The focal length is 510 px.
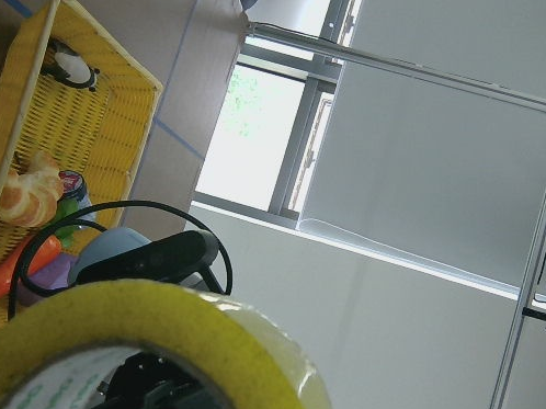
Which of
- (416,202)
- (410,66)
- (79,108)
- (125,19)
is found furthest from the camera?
(416,202)

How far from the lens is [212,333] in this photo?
143 mm

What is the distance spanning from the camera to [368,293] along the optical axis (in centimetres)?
246.5

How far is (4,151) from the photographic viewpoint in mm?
522

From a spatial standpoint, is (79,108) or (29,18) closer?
(29,18)

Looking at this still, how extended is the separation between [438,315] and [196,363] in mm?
2469

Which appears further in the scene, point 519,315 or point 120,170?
point 519,315

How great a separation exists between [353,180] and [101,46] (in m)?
1.969

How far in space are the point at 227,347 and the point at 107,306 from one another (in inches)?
1.61

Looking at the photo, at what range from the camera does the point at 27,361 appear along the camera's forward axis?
120 mm

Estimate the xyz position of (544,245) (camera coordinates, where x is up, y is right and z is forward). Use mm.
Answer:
(-110, 734, 1338)

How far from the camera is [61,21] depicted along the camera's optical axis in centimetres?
58.5

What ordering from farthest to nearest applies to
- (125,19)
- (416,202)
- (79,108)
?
(416,202), (125,19), (79,108)

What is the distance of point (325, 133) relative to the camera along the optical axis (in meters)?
2.545

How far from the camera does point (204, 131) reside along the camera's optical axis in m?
1.313

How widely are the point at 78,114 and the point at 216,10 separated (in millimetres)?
553

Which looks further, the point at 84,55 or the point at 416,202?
the point at 416,202

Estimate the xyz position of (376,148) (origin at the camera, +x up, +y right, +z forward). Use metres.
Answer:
(0.278, 0.515, 2.506)

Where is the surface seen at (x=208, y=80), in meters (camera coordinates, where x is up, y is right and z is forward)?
(0.299, -0.154, 1.245)

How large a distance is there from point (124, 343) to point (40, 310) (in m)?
0.024

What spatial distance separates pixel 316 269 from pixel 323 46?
136.7cm

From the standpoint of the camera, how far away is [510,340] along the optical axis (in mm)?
1329

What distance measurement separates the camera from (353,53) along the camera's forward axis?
1361mm
